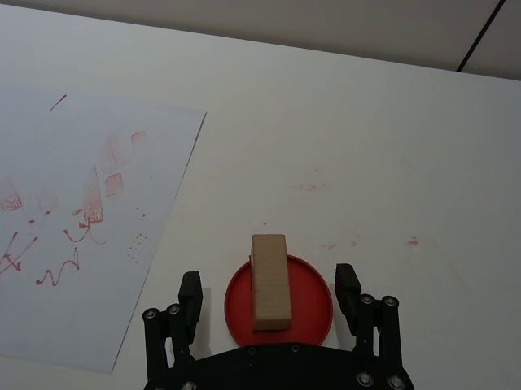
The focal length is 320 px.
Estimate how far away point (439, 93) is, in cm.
29.5
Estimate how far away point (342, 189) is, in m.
0.250
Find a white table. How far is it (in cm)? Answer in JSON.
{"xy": [391, 122], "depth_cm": 28.0}
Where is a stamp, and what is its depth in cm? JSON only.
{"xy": [269, 281], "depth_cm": 18.3}
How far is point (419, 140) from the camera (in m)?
0.272
